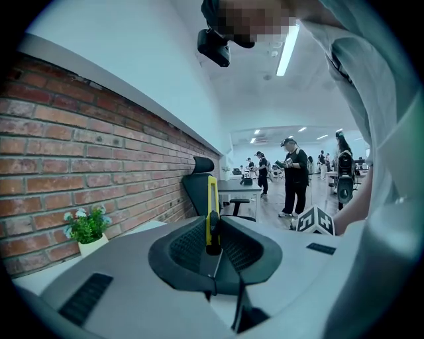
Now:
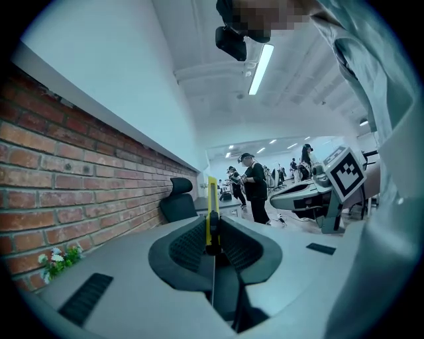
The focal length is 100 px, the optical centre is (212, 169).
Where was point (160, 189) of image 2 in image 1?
[183, 166]
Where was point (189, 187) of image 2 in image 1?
[211, 167]
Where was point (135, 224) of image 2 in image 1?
[158, 194]
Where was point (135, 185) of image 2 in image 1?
[160, 159]
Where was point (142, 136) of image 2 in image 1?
[168, 113]
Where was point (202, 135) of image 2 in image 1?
[226, 118]
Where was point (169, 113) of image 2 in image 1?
[193, 94]
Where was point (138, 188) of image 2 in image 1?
[163, 162]
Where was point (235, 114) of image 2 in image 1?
[262, 97]
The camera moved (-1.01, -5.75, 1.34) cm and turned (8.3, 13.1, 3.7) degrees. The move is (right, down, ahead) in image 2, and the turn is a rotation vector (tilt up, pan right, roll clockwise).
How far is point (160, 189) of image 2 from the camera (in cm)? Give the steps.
Same point in image 1: (183, 166)
Lens distortion: small
Corrected for the turn = (183, 166) rotated by (-8.3, -13.1, -3.7) degrees = (156, 184)
Shift in y = 184 - 189 = -5 px, too small to triangulate
Depth ≈ 88.7 cm
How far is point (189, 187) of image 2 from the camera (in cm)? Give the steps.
Same point in image 1: (211, 167)
Lens distortion: small
Corrected for the turn = (211, 167) rotated by (-8.3, -13.1, -3.7) degrees = (188, 183)
Shift in y = 183 - 187 = -4 px, too small to triangulate
Depth ≈ 114.9 cm
